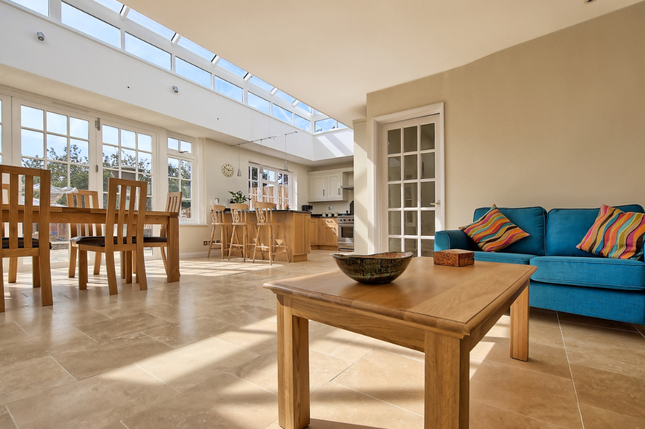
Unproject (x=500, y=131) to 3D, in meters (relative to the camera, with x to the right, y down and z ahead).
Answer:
(1.80, -0.84, 3.15)

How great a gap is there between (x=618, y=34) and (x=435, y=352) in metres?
3.41

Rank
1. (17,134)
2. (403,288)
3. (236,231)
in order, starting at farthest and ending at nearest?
(236,231)
(17,134)
(403,288)

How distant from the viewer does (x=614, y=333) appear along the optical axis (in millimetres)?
1851

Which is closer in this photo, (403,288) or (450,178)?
(403,288)

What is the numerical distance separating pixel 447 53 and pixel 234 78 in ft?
15.6

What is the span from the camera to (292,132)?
7.46 metres

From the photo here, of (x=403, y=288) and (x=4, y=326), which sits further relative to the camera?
(x=4, y=326)

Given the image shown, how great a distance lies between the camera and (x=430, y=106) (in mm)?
3616

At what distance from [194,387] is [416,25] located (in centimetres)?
311

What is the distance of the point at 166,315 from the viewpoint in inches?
87.7

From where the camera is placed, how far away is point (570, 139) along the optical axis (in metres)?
2.75

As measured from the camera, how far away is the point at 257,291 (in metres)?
3.01

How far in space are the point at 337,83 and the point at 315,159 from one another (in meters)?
4.38

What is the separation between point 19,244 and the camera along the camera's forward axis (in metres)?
2.66

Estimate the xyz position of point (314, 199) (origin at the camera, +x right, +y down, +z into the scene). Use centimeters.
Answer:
(-22, -43, 898)

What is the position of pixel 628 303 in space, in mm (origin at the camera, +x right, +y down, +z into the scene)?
(1718, 496, 1740)

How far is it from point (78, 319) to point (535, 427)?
2513 mm

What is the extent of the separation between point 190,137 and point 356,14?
4.65m

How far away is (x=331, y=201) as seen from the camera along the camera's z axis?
8.80 metres

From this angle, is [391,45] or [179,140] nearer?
[391,45]

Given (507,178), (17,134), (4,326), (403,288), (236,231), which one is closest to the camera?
(403,288)

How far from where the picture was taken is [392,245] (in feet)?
13.3
